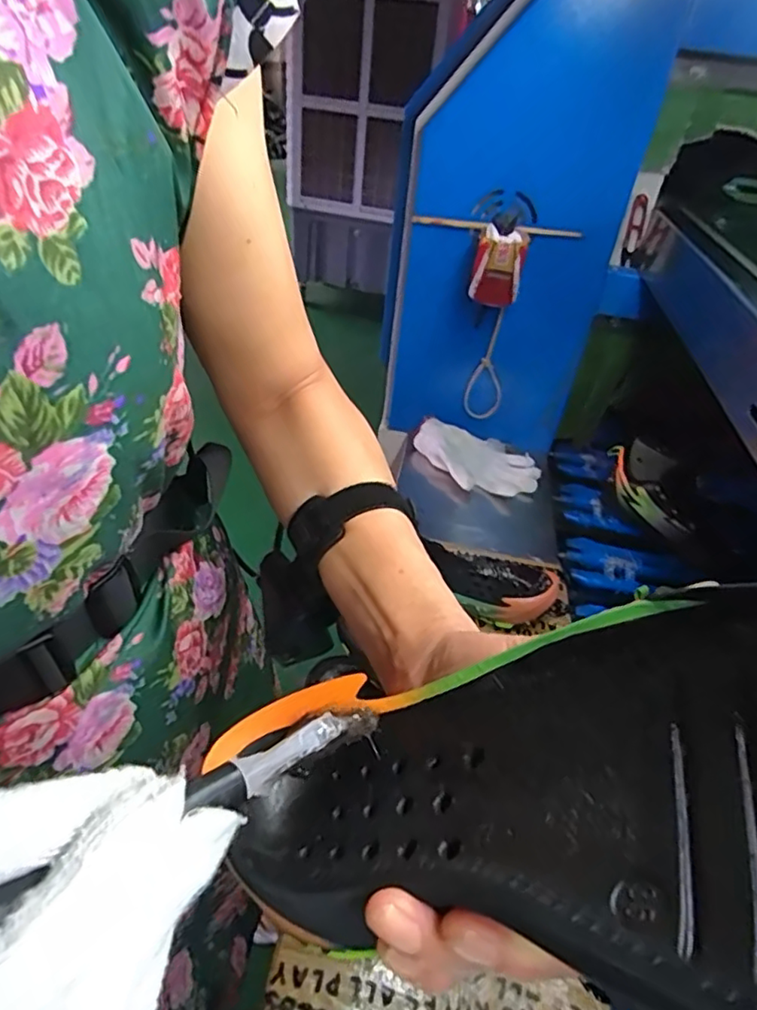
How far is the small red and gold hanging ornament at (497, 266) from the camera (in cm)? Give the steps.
Edge pixels: (515, 228), (497, 309)
Real size: about 11.2 cm
Apparent size = sqrt((515 - 497)^2 + (309 - 228)^2) = 83 px
Focal length: about 600 px
Distance = focal length * real size / apparent size = 600 * 11.2 / 83 = 81.0 cm
